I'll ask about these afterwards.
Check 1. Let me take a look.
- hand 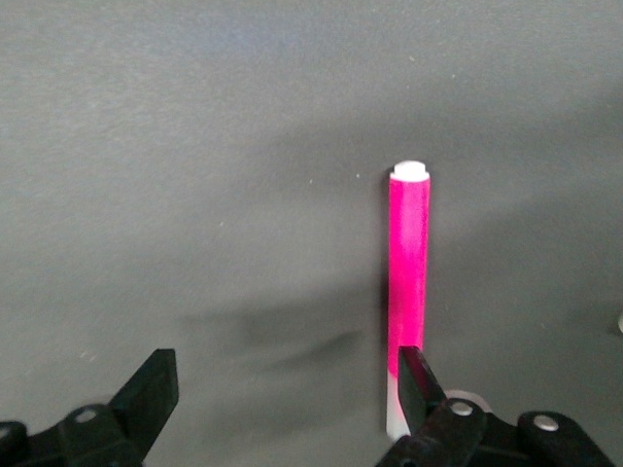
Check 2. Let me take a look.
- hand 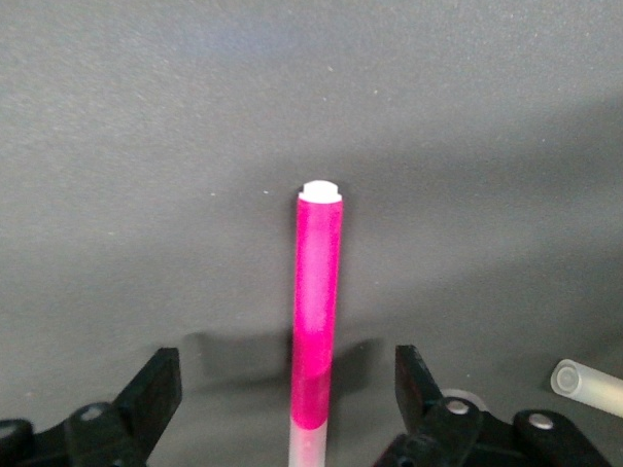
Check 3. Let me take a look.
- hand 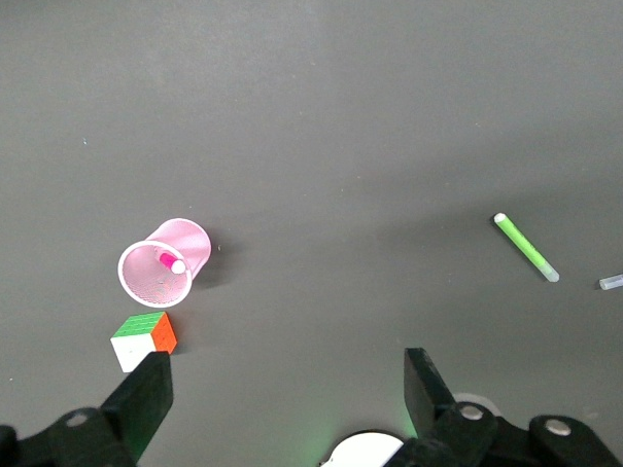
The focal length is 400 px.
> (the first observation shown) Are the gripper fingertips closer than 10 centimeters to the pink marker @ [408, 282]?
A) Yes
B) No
A
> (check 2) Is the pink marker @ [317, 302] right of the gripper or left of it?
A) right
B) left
A
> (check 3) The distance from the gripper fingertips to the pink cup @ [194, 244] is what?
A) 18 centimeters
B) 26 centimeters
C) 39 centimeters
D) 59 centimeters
C
